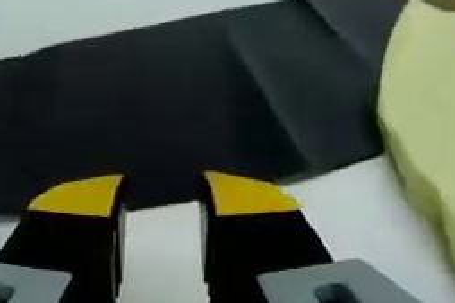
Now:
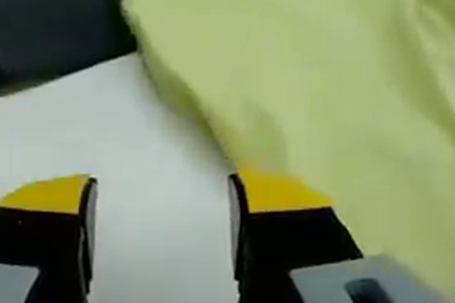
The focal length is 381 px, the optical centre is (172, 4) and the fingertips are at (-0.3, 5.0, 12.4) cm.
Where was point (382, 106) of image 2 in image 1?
out of view
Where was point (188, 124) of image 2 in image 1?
[421, 219]
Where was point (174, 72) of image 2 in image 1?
[426, 178]
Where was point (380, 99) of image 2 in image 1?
out of view
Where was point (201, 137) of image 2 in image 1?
[428, 230]
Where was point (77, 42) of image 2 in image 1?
[345, 141]
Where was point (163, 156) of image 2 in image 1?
[389, 242]
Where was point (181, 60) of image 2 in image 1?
[427, 167]
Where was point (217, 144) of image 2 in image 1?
[444, 239]
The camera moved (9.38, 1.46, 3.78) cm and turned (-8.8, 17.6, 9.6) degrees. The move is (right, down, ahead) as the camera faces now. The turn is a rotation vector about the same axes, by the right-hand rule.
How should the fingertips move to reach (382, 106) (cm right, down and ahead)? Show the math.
Same point in image 1: out of view, so can't triangulate
Depth by eye ≈ 19.9 cm
Right of the camera ≈ 12.7 cm
Down from the camera ≈ 6.2 cm
From the fingertips = (right, down, depth) - fingertips = (12.7, 6.2, 19.9) - (-0.3, 5.0, 12.4) = (13.0, 1.2, 7.5) cm
Would closing now pinch that exact spot? no
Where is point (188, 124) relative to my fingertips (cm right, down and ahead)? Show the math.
Same point in image 1: (421, 219)
Lens distortion: too large to triangulate
Depth by eye ≈ 17.2 cm
Right of the camera ≈ 0.8 cm
Down from the camera ≈ 5.6 cm
From the fingertips = (right, down, depth) - fingertips = (0.8, 5.6, 17.2) - (-0.3, 5.0, 12.4) = (1.1, 0.6, 4.8) cm
Would closing now pinch that exact spot? no
